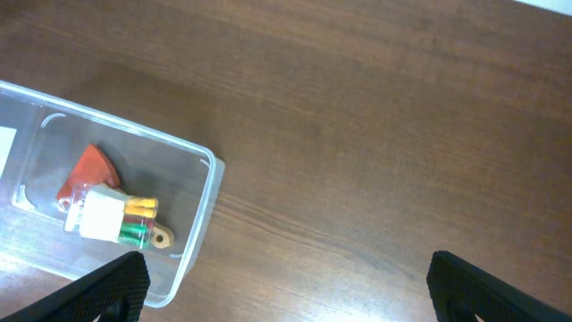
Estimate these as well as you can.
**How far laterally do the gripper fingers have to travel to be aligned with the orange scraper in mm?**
274 millimeters left

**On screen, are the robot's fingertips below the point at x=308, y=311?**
no

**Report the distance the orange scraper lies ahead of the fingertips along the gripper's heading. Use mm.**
about 296 millimeters

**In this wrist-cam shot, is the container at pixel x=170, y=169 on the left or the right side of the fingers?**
left

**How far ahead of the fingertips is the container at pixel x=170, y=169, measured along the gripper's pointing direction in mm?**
about 304 millimeters

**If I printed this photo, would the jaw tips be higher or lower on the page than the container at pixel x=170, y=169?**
lower

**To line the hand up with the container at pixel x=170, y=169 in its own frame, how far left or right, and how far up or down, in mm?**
166 millimeters left, 116 millimeters down

